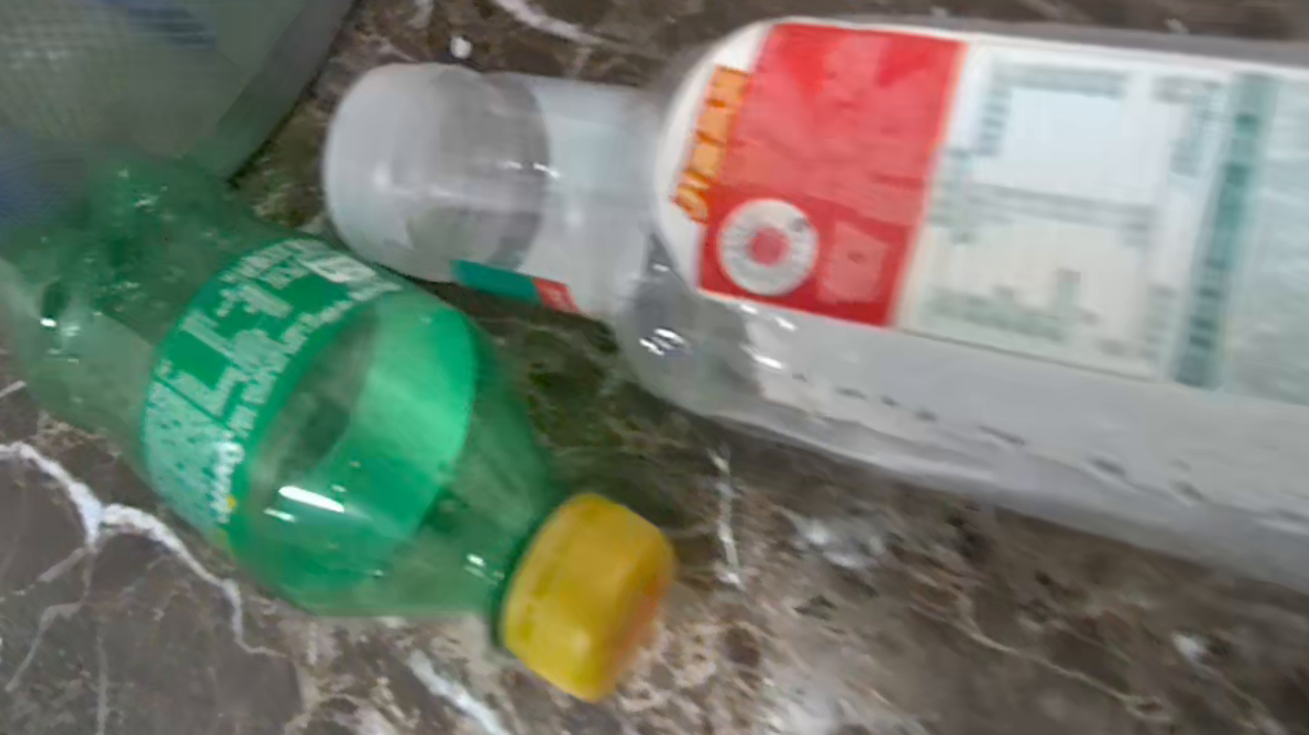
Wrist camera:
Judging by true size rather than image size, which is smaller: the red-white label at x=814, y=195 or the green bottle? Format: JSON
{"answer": "red-white label"}
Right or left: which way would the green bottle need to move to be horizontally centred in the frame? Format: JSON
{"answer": "right"}
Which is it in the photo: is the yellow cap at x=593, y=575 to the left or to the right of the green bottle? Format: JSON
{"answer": "right"}
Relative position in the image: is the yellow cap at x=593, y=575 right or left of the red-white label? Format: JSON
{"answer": "left"}
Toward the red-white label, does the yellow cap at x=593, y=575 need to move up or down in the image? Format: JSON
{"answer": "up"}
